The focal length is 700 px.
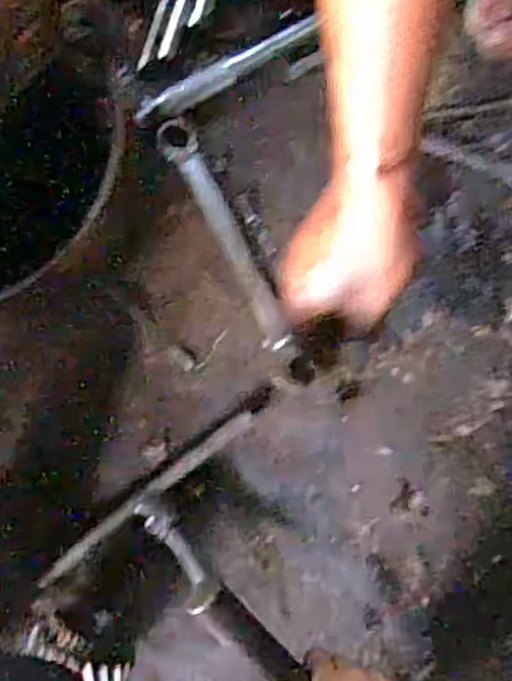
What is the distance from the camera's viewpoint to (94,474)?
26.26 inches

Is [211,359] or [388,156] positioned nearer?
[388,156]

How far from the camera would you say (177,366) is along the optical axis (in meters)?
0.69

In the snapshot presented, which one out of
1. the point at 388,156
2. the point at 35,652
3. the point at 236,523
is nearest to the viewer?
the point at 388,156

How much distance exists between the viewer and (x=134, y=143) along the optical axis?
0.71 metres

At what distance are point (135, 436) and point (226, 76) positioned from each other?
1.237 ft

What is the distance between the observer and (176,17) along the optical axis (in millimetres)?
738

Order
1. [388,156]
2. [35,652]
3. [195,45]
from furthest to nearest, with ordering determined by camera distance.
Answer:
[195,45] > [35,652] > [388,156]

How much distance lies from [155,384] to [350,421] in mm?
192

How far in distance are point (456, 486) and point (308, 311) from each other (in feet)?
1.16

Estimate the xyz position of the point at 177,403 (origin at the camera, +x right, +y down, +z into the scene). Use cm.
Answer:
(-7.6, 6.1, 68.4)

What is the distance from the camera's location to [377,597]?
0.65 m

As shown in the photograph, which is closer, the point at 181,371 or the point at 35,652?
the point at 35,652

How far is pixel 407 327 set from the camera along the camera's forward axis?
70.0 cm

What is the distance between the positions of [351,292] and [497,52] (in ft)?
1.57

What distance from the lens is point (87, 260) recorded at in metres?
0.69

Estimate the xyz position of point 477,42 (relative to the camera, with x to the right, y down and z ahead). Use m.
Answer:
(0.233, -0.314, 0.732)

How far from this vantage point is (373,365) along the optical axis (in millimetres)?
690

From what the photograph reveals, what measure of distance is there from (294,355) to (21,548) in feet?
1.00

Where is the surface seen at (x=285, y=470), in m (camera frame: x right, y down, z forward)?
(0.028, 0.123, 0.676)

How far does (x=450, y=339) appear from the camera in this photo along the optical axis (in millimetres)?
698

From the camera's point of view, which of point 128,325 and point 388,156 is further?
point 128,325

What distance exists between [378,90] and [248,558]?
0.46 m
